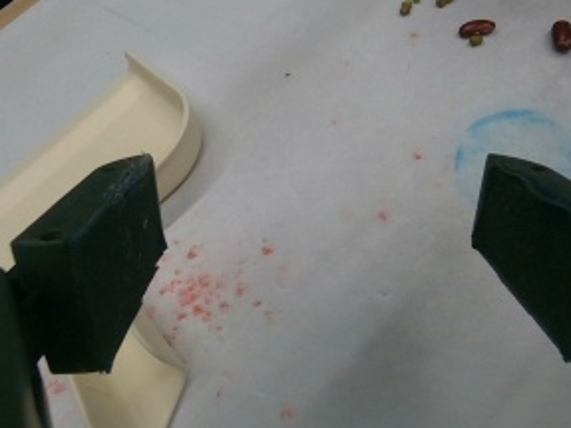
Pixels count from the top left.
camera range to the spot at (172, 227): 18.9 cm
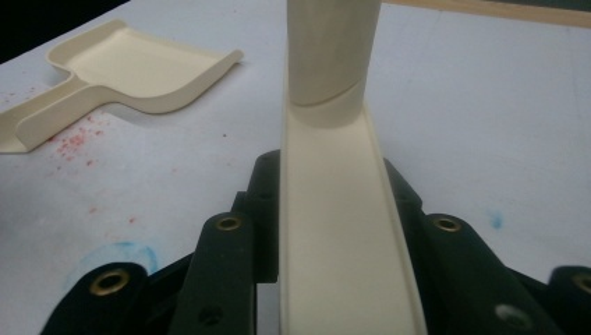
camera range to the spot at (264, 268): 7.5 cm
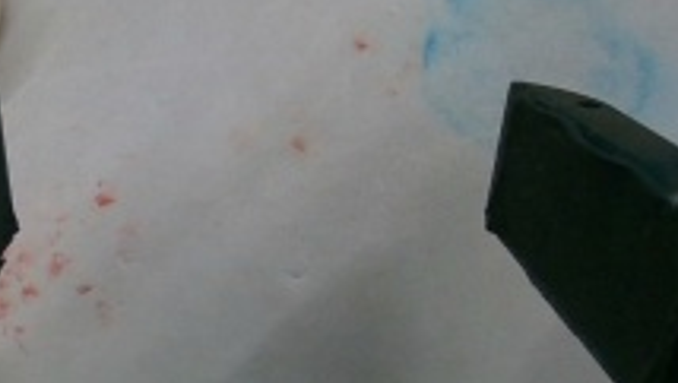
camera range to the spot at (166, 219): 14.8 cm
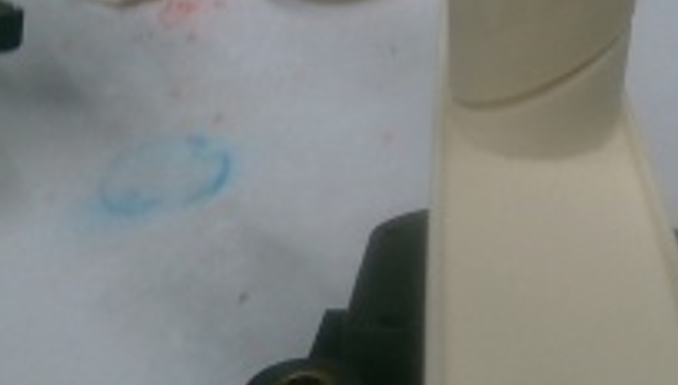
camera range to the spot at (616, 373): 7.1 cm
